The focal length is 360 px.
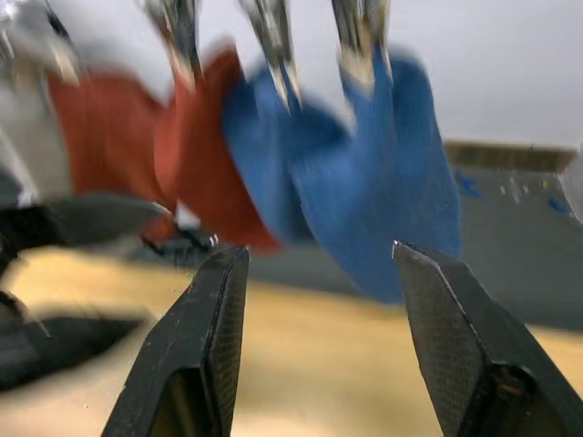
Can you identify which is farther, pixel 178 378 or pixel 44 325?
pixel 44 325

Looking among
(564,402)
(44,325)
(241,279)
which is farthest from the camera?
(44,325)

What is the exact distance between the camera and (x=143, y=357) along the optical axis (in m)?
0.060

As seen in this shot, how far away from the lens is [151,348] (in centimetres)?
6.2

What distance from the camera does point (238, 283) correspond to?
0.085 meters

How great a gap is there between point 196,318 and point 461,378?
50 millimetres

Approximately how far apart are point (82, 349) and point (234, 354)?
68 millimetres

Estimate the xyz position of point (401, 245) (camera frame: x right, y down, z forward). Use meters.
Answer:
(0.032, 0.008, 0.103)

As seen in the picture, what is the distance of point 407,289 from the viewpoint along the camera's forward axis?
96mm

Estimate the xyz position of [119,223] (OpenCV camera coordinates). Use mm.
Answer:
(-86, 4, 177)

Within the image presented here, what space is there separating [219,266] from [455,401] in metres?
0.054

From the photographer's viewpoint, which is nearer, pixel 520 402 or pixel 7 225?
pixel 520 402

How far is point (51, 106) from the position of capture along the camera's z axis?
23.6 cm

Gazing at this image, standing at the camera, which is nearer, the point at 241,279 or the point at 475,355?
the point at 475,355

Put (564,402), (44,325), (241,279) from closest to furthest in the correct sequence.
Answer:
(564,402)
(241,279)
(44,325)

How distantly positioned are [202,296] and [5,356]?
84 mm

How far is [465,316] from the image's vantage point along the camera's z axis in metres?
0.064

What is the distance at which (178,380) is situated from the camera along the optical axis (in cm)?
5.8

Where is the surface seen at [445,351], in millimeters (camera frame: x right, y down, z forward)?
(31, 27, 70)

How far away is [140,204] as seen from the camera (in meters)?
0.181

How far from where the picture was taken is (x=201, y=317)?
0.067 metres

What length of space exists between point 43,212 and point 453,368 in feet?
0.602
